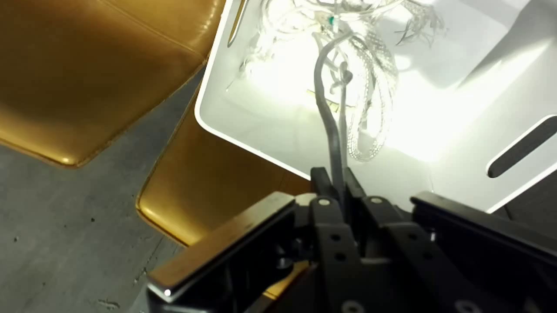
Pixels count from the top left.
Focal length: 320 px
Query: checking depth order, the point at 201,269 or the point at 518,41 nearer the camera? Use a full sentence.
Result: Of the point at 518,41 and the point at 201,269, the one nearer the lens is the point at 201,269.
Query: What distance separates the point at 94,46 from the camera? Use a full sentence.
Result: The point at 94,46 has a depth from the camera of 45.4 cm.
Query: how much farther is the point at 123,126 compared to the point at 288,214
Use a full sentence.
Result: From the camera, the point at 123,126 is more distant than the point at 288,214 by 27.5 cm.
